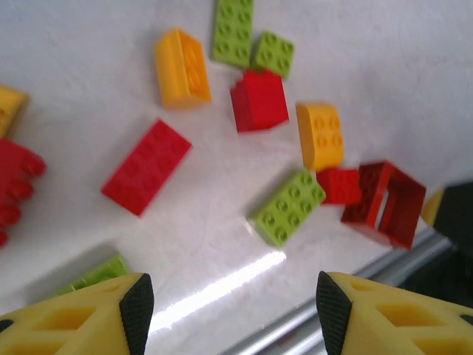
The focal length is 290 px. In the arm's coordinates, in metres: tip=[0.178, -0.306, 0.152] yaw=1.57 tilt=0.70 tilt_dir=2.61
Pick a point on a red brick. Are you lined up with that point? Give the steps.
Red brick: pixel (146, 166)
Spot straight below the gripper: (162, 248)
Offset right in the picture ≈ -0.016 m
Offset up in the picture ≈ 0.057 m
Picture right, in the arm's axes = (cos(yaw), sin(yaw)) = (cos(1.57), sin(1.57)) = (0.001, 1.000)
Picture up, in the arm's axes = (-sin(yaw), cos(yaw)) = (-1.000, 0.001)
Move = offset right × picture right + offset up × picture up = -0.016 × (0.001, 1.000) + 0.057 × (-1.000, 0.001) = (-0.057, -0.016) m
Target = tip + move = (0.178, -0.306) + (-0.057, -0.016) = (0.121, -0.322) m
Distance to move = √((-0.057)² + (-0.016)²) = 0.059 m
Lined up (within 0.02 m)? 0.059 ≥ 0.02, so no
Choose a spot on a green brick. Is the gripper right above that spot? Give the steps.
Green brick: pixel (287, 206)
Spot straight below the gripper: (162, 248)
Offset right in the picture ≈ 0.093 m
Offset up in the picture ≈ 0.031 m
Picture right, in the arm's axes = (cos(yaw), sin(yaw)) = (cos(1.57), sin(1.57)) = (0.001, 1.000)
Picture up, in the arm's axes = (-sin(yaw), cos(yaw)) = (-1.000, 0.001)
Move = offset right × picture right + offset up × picture up = 0.093 × (0.001, 1.000) + 0.031 × (-1.000, 0.001) = (-0.031, 0.093) m
Target = tip + move = (0.178, -0.306) + (-0.031, 0.093) = (0.147, -0.213) m
Distance to move = √((-0.031)² + 0.093²) = 0.098 m
Lined up (within 0.02 m)? 0.098 ≥ 0.02, so no
